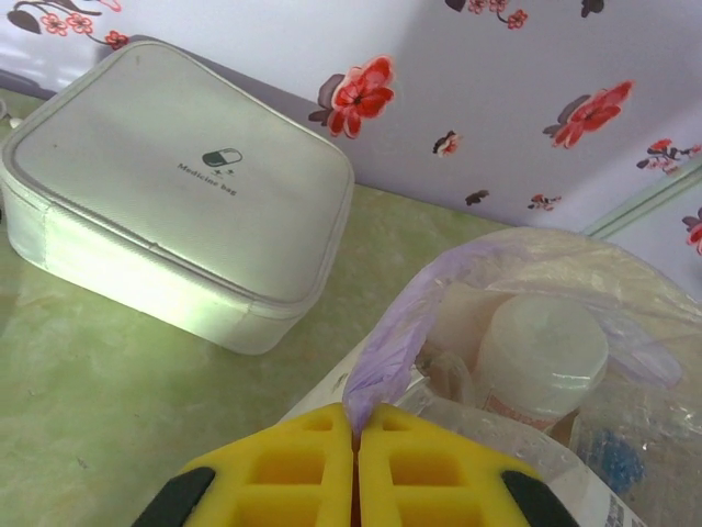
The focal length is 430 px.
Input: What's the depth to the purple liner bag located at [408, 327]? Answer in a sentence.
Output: Judging by eye, the purple liner bag located at [408, 327] is 10.9 cm from the camera.
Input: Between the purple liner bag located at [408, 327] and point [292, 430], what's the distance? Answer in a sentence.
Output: The vector from the purple liner bag located at [408, 327] to point [292, 430] has a length of 4.3 cm.
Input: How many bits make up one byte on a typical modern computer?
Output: Eight bits
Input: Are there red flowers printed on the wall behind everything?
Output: Yes, the wall has red flowers printed on it.
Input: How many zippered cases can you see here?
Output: There is one zippered case.
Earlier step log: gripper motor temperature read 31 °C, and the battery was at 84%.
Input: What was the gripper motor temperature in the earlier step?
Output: The gripper motor temperature was 31 °C.
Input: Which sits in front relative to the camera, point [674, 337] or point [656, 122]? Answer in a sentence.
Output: Between point [674, 337] and point [656, 122], the one closer to the camera is point [674, 337].
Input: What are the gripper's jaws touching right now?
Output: The edge of a thin purple plastic bag
